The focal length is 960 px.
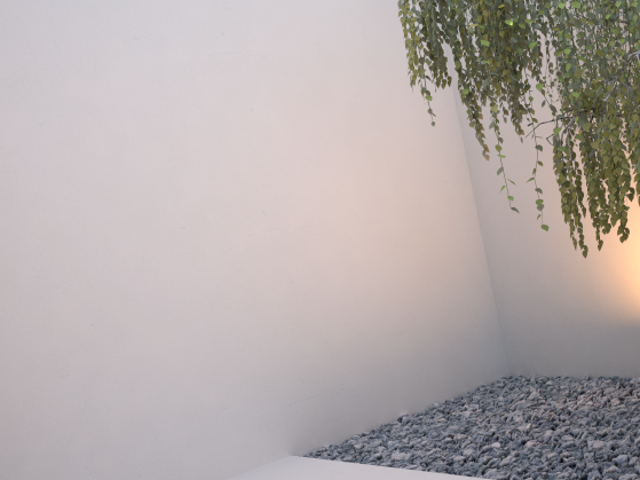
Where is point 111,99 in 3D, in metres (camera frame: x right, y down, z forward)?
(-0.89, -0.62, 4.83)

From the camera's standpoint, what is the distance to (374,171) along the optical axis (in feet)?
18.0

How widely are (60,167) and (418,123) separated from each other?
6.21 feet

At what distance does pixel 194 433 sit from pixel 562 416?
172cm

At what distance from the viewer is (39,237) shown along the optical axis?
182 inches

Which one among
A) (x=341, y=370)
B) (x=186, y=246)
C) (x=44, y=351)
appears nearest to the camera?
(x=44, y=351)

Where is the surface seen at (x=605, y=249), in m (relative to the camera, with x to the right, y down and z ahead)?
(1.46, 0.04, 4.95)

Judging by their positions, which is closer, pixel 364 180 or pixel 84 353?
pixel 84 353

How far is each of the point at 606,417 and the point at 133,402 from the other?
2122mm

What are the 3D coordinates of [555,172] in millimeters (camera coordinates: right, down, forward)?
(765, -236, 3213)

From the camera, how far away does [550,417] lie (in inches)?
180

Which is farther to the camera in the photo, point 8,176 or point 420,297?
point 420,297

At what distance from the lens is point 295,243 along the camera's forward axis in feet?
17.1

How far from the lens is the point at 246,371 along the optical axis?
5.01 meters

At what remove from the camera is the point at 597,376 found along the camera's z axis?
5.16 metres

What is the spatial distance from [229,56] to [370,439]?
6.65 ft

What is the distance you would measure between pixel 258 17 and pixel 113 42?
2.37 feet

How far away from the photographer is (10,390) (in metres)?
4.51

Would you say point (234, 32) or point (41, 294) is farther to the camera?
point (234, 32)

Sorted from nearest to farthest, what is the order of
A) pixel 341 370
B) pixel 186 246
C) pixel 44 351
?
pixel 44 351 < pixel 186 246 < pixel 341 370

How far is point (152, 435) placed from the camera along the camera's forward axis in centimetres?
476

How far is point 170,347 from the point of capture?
15.9ft

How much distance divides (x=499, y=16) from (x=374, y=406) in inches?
108
